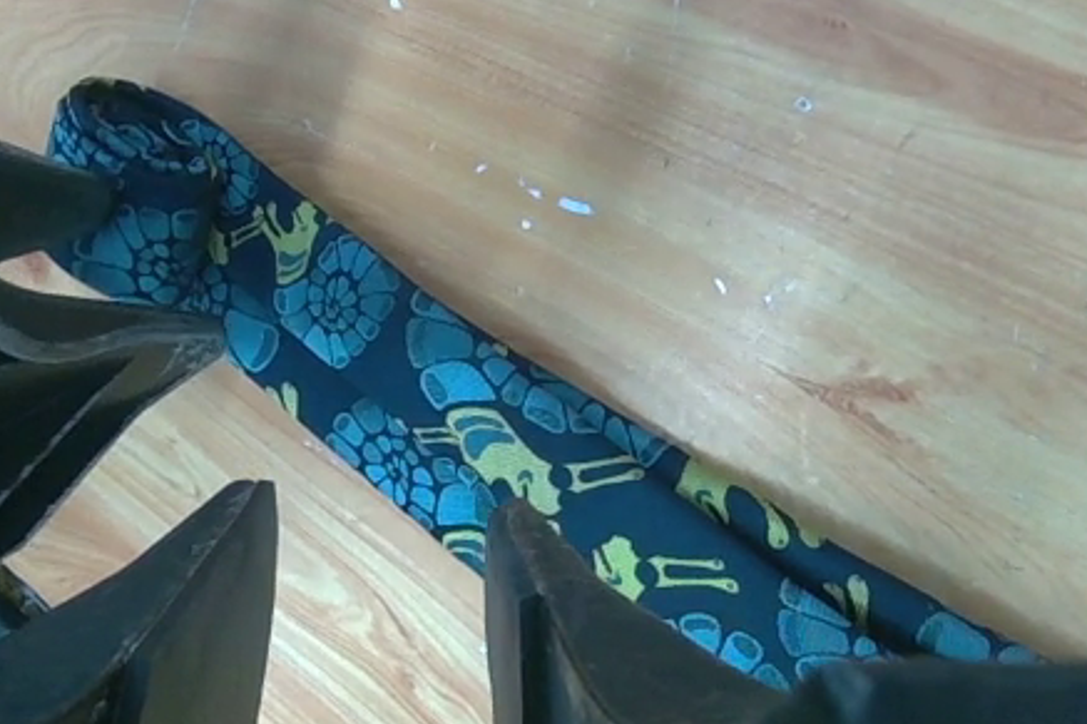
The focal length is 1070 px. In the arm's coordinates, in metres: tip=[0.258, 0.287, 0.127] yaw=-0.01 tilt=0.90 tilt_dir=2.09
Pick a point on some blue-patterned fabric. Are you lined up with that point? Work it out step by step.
Blue-patterned fabric: at (461, 429)
Spot straight below the gripper: (664, 402)
Offset right in the image ≈ -0.045 m
Offset up in the image ≈ -0.008 m
Image right, in the arm's axes = (cos(yaw), sin(yaw)) = (cos(-0.01), sin(-0.01)) = (1.000, -0.010)
Image up, in the arm's axes = (-sin(yaw), cos(yaw)) = (0.010, 1.000)
Move = offset right × image right + offset up × image up = -0.045 × (1.000, -0.010) + (-0.008) × (0.010, 1.000) = (-0.045, -0.008) m
New position = tip + move = (0.258, 0.287) + (-0.045, -0.008) = (0.213, 0.279) m
Distance to move = √((-0.045)² + (-0.008)²) = 0.046 m
Lined up (within 0.02 m)? 0.046 ≥ 0.02, so no
